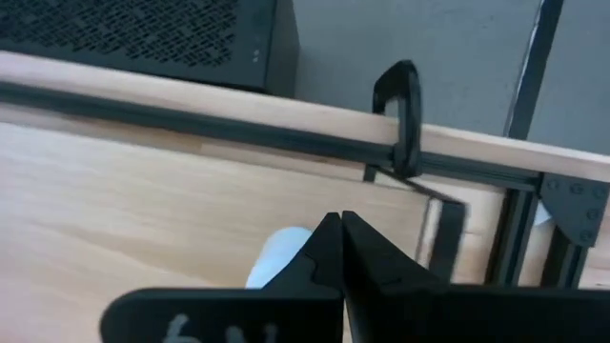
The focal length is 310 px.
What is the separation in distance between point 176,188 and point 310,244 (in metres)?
0.104

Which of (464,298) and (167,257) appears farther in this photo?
(167,257)

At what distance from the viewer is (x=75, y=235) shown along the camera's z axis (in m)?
0.160

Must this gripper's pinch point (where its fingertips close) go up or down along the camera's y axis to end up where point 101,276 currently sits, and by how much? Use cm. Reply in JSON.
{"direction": "down", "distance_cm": 3.5}

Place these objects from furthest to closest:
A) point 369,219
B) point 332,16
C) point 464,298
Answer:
point 332,16 → point 369,219 → point 464,298

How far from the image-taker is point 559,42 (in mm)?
858

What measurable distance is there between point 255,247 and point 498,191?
249 mm

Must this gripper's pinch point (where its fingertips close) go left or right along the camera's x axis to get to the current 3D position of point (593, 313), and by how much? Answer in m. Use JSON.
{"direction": "right", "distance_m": 0.022}

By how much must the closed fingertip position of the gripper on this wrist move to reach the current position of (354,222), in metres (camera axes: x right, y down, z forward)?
(0.003, -0.005, -0.014)

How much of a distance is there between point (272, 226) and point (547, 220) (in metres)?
0.273

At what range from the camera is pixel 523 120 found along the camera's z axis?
2.930ft

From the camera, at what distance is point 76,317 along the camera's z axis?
166mm

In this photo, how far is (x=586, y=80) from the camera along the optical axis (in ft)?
2.828

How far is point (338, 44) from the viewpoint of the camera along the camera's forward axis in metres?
0.883

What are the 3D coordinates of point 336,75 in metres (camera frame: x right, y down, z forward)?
(0.080, -0.291, 0.888)

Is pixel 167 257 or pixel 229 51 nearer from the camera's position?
pixel 167 257

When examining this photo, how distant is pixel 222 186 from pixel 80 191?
74mm

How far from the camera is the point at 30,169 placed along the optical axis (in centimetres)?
15.6

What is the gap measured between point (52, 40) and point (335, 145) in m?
0.284

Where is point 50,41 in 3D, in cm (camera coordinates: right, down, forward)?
(-24.4, -12.8, 28.9)

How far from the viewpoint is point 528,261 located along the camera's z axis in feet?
0.961

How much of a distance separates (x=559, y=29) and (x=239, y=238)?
3.623 feet

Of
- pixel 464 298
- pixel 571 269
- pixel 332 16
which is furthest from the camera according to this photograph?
pixel 332 16

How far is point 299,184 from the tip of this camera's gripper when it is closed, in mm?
49

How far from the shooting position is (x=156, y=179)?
15.5 centimetres

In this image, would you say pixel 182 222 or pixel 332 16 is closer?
pixel 182 222

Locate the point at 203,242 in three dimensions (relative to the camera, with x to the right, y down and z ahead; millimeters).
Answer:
(-54, 34, 159)
